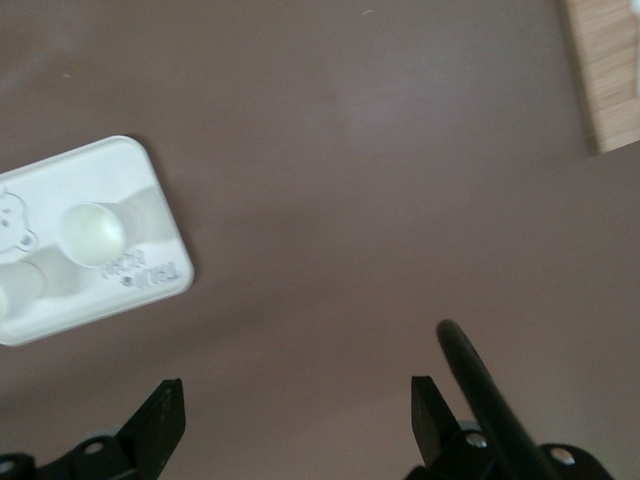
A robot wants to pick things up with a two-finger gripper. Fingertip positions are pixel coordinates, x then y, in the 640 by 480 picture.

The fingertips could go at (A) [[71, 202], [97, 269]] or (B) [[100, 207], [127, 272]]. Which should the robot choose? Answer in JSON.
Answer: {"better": "A", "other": "finger_hits_object"}

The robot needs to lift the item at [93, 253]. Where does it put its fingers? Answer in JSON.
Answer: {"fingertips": [[86, 198], [114, 264]]}

